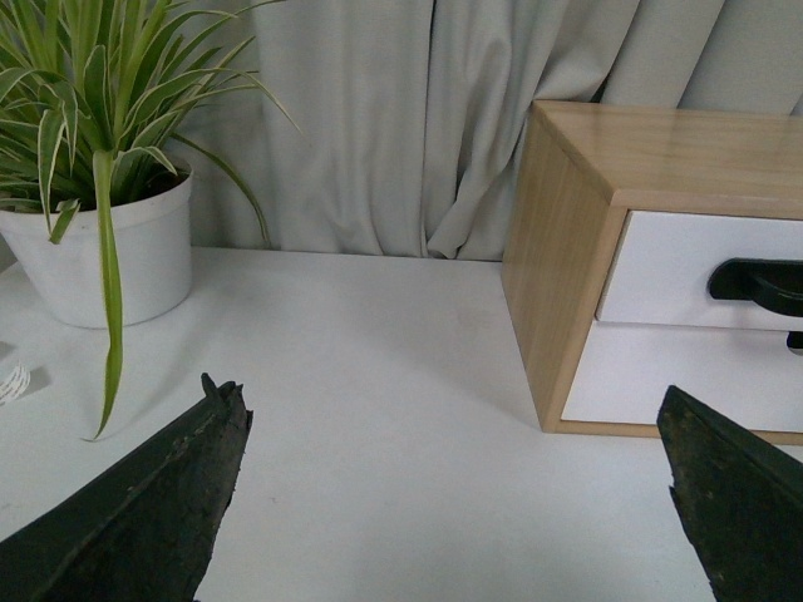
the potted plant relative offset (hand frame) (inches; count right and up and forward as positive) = [-9.0, 1.3, 12.9]
